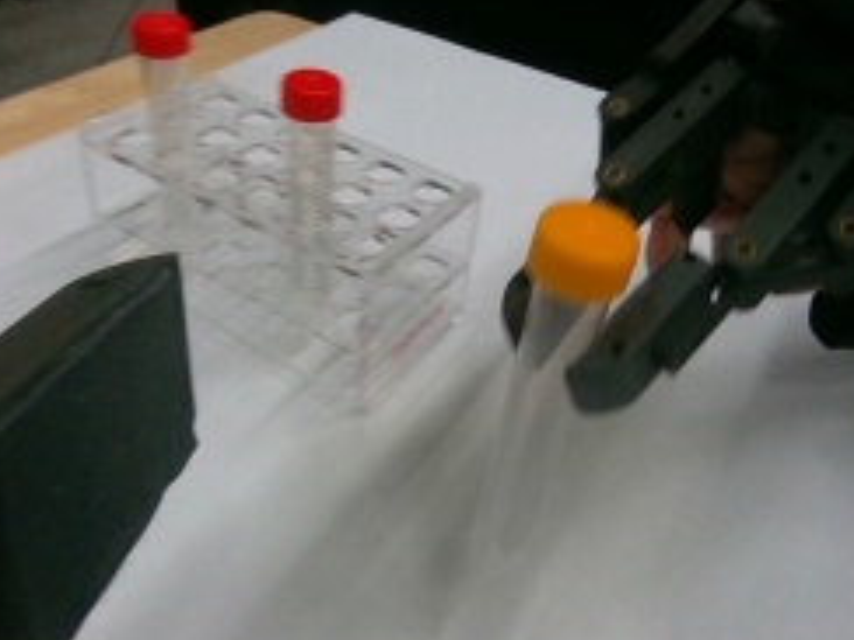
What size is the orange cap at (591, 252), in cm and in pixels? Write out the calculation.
True size ≈ 2.0 cm
Edges: (533, 238), (634, 263)
Size in the image = √((634 - 533)² + (263 - 238)²) = 104 px
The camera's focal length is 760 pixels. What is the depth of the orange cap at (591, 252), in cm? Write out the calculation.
Depth = focal length · true size / size in the image = 760 · 2.0 / 104 = 14.6 cm
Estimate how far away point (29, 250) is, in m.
0.363
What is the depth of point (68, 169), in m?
0.422
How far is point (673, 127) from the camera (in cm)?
19.3
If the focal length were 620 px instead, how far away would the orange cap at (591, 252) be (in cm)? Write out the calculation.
Depth = focal length · true size / size in the image = 620 · 2.0 / 104 = 11.9 cm
